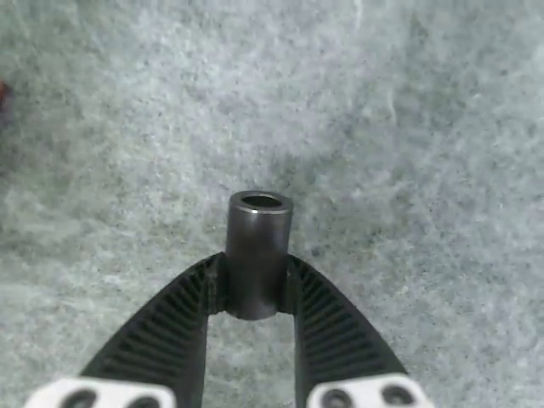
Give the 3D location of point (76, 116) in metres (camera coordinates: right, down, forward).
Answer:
(-0.066, -0.029, 0.125)

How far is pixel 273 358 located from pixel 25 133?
115 millimetres

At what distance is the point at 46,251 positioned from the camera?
0.430 feet

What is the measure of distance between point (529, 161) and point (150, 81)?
0.447ft

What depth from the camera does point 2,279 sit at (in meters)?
0.13

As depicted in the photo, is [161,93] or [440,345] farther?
[440,345]

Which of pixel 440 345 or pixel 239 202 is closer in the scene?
pixel 239 202

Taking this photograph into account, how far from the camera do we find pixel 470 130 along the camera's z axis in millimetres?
136

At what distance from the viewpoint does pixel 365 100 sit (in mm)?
131

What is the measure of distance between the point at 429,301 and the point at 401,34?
0.320ft

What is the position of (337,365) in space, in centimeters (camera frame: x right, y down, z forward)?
(1.2, 3.5, 8.4)

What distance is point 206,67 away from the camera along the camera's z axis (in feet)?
0.41

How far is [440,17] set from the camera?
0.13m

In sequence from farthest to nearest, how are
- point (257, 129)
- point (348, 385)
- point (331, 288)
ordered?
point (257, 129) → point (331, 288) → point (348, 385)

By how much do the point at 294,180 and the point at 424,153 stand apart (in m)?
0.05

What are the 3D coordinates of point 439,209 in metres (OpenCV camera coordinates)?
(0.058, 0.002, 0.141)

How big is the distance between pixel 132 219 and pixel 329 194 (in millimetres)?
69

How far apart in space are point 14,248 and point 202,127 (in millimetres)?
76

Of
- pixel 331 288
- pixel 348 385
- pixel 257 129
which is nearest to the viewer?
pixel 348 385

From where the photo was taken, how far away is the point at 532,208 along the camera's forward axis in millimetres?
144

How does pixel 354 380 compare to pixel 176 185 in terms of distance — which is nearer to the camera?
pixel 354 380

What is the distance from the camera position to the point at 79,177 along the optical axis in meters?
0.13

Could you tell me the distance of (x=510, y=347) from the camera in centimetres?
15.5
